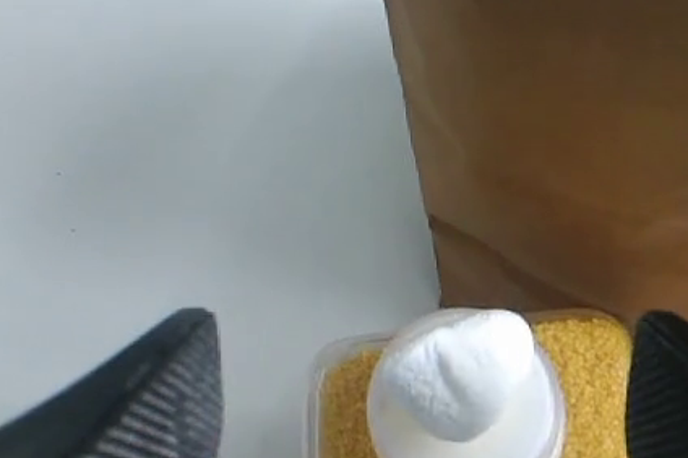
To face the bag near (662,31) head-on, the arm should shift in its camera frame up.
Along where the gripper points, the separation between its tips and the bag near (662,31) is 4.2 cm.
